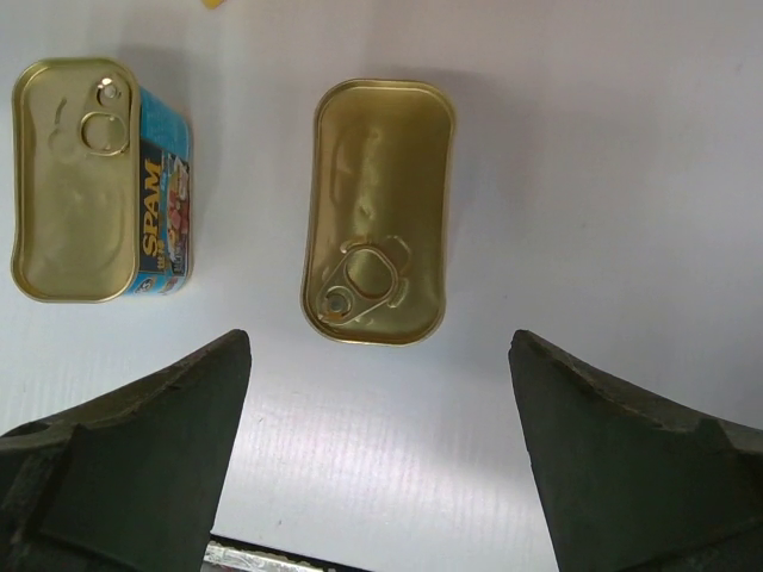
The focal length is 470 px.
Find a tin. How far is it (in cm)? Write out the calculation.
Location: (374, 261)
Endpoints: (371, 342), (385, 82)
Size in the image = √((385 − 371)² + (342 − 82)²) = 260 px
Actual size ≈ 10.0 cm
Distance = focal length × actual size / size in the image = 470 × 10.0 / 260 = 18.1 cm
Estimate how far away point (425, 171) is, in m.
0.176
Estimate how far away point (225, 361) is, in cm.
12.5
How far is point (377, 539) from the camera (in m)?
0.226
